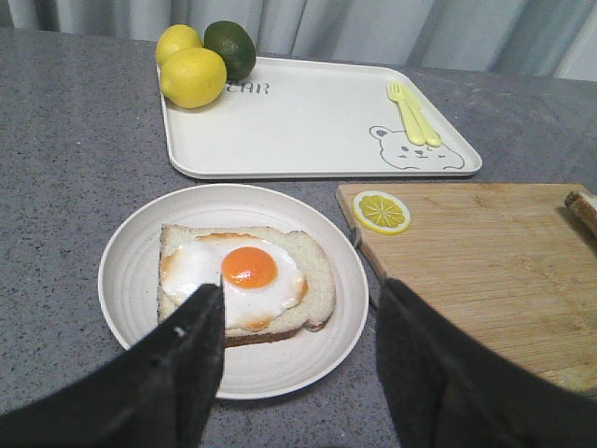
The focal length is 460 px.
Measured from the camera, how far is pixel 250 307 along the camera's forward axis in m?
0.32

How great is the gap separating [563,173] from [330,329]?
44.6cm

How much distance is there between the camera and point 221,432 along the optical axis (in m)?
0.28

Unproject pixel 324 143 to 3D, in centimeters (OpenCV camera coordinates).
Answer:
(3.0, -7.1, 54.1)

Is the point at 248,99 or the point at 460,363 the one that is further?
the point at 248,99

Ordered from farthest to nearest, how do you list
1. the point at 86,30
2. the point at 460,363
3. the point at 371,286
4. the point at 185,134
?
the point at 86,30
the point at 185,134
the point at 371,286
the point at 460,363

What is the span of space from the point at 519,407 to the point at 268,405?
0.26 metres

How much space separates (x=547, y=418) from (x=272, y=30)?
0.71 metres

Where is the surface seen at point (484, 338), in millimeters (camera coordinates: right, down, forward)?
(144, 105, 358)

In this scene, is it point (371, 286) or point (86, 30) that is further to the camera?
point (86, 30)

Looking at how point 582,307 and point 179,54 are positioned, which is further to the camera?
point 179,54

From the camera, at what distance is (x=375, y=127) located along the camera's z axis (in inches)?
23.50

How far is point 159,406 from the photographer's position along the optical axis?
7.5 centimetres

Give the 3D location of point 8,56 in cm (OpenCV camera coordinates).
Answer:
(-34.4, -17.4, 54.6)

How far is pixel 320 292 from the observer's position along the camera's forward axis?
1.156 ft

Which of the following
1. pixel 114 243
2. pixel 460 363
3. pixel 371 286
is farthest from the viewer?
pixel 371 286

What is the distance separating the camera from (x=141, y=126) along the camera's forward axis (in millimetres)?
497

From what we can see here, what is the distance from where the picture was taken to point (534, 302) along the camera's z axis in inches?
15.62

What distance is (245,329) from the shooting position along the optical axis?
31.4 cm

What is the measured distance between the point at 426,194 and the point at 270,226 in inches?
7.08

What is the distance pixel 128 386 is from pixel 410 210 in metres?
0.41

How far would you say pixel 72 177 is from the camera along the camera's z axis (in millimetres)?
416

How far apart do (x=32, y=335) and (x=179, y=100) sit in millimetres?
294
